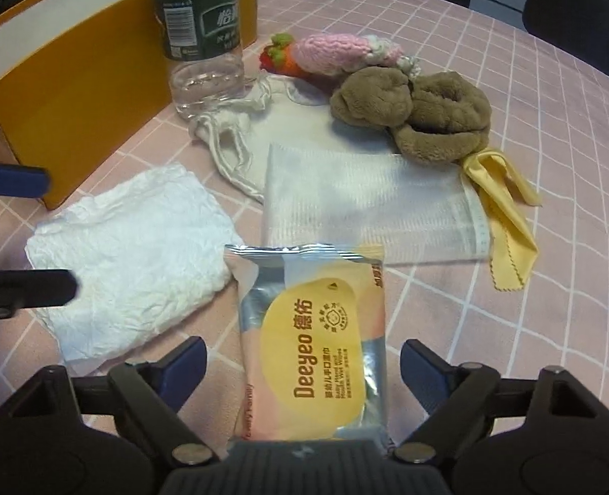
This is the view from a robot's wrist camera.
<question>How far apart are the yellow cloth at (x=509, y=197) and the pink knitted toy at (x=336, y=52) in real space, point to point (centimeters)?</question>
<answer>15.9cm</answer>
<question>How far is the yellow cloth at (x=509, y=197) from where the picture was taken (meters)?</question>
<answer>0.233m</answer>
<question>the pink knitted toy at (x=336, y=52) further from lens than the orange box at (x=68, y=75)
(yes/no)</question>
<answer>Yes</answer>
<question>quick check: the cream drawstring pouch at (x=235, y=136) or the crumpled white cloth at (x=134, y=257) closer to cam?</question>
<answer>The crumpled white cloth</answer>
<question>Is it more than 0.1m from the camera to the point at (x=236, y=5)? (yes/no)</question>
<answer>Yes</answer>
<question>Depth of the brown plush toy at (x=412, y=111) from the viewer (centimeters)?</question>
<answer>25.1cm</answer>
